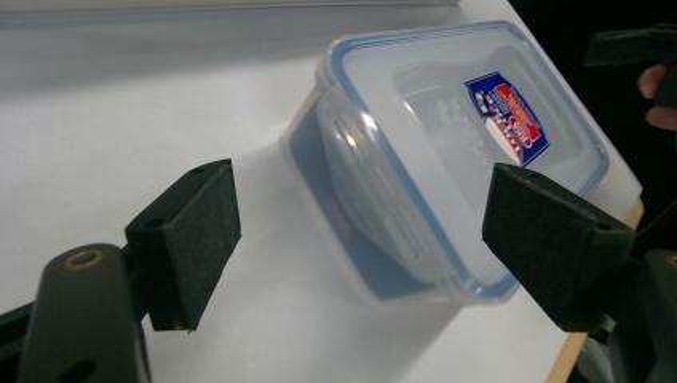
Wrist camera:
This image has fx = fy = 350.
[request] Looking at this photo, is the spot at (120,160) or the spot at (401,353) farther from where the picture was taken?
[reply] The spot at (401,353)
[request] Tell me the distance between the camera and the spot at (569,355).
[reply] 23.5 cm
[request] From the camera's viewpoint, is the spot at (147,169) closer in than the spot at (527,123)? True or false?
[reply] True
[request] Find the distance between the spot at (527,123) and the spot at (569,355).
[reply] 16.5 cm
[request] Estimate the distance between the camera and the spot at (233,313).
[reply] 14.3 cm
